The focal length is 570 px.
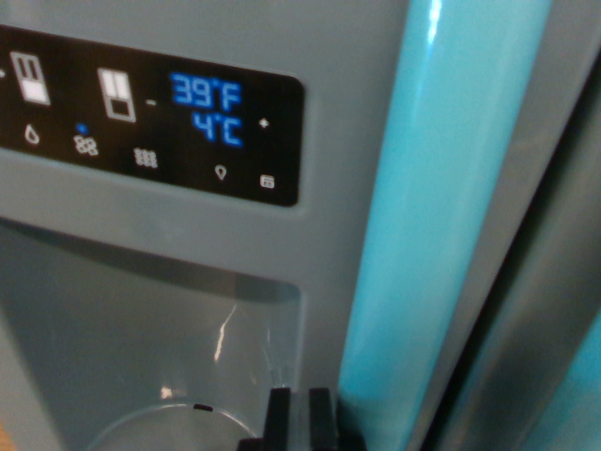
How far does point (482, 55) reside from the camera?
10.0cm

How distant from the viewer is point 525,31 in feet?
0.324

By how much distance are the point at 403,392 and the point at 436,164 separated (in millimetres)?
55

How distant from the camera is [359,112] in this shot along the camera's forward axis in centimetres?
13.3

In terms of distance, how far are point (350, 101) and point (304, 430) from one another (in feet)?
0.245

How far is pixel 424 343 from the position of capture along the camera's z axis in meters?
0.127

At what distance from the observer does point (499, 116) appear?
4.14 inches

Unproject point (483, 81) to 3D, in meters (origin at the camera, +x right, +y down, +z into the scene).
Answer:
(0.031, -0.027, 0.102)

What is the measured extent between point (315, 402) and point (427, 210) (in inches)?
2.22

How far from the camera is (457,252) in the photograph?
117mm

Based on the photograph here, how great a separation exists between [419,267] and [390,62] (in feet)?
0.148

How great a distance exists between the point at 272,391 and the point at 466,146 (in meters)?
0.080

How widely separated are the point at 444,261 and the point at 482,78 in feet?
0.121

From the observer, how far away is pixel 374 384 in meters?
0.134

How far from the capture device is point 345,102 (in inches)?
5.24

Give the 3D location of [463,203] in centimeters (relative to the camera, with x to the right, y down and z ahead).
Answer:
(3.1, -0.6, 11.2)

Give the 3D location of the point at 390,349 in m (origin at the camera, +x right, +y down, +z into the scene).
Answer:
(0.019, 0.026, 0.128)

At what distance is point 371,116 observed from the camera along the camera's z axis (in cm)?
13.3
